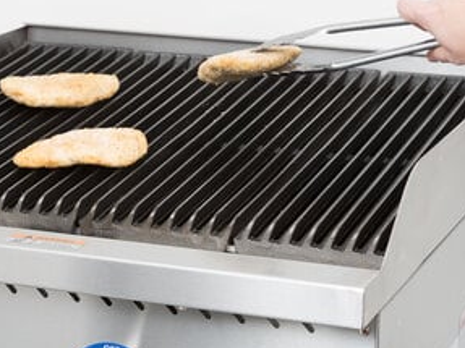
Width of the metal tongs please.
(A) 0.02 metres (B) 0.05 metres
B
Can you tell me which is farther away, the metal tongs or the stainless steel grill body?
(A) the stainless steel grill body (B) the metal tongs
B
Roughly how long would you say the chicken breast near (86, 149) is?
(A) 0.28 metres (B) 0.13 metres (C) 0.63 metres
B
